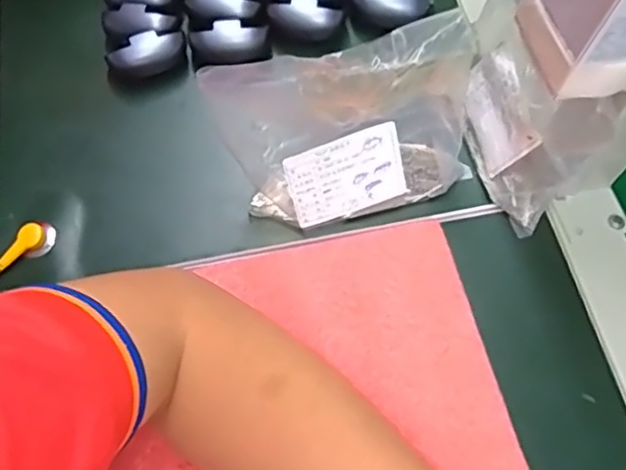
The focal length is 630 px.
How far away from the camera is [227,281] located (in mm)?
378

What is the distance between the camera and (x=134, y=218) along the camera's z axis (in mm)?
414

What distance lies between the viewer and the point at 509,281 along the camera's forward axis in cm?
39.5

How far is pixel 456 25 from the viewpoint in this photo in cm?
33.3

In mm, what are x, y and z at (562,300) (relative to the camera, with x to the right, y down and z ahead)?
(148, 39, 387)

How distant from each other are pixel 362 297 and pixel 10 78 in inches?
11.80

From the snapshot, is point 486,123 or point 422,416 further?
point 486,123

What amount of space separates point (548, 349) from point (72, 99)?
0.352 m

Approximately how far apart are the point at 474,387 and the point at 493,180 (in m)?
0.134

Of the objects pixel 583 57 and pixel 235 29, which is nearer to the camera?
pixel 583 57

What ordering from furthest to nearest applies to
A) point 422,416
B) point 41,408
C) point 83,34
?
point 83,34
point 422,416
point 41,408

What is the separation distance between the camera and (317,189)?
14.99 inches

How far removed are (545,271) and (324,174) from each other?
14.8cm

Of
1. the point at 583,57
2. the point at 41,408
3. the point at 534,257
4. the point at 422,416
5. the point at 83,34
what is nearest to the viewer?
the point at 41,408

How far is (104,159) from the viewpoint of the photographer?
427 millimetres

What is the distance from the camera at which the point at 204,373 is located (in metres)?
0.286

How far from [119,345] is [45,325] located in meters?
0.034

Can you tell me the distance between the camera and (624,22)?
0.816 feet

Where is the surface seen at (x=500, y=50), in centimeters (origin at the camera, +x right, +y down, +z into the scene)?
(11.3, -11.2, 38.7)

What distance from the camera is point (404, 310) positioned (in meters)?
0.372

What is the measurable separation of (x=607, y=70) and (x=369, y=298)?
17.4 cm

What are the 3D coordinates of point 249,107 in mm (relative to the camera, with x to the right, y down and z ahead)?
(-34, -68, 335)
